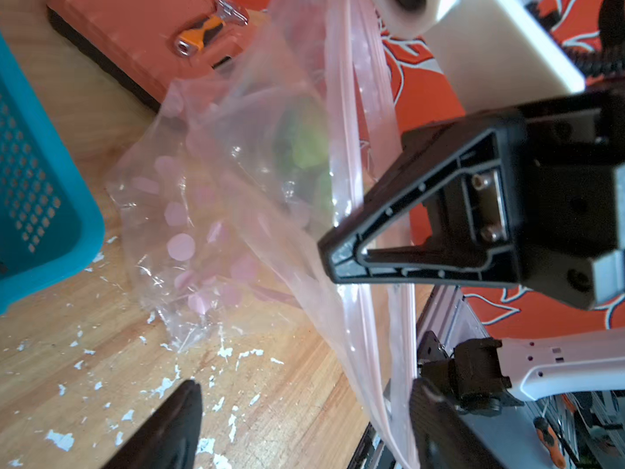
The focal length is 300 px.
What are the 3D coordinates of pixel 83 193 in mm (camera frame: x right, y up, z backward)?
(-159, 27, -200)

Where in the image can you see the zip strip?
(393, 404)

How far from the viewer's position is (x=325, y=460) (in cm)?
35.4

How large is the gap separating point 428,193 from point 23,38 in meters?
0.45

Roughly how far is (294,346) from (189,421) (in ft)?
1.02

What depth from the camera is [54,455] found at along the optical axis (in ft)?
0.71

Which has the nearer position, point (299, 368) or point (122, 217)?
point (122, 217)

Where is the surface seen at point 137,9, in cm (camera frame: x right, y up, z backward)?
(-21.9, 26.4, -35.5)

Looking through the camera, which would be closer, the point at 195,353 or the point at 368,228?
the point at 368,228

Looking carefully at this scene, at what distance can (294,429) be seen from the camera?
343 mm

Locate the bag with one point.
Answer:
(301, 152)

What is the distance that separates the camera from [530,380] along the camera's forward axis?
1.275 ft

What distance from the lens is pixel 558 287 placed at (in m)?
0.13

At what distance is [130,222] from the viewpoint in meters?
0.31

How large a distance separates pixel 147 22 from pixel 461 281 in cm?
44.4

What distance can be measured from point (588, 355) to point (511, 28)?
409 millimetres

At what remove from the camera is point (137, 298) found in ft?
0.95

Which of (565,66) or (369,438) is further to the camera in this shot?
(369,438)

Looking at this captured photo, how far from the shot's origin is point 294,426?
13.62 inches
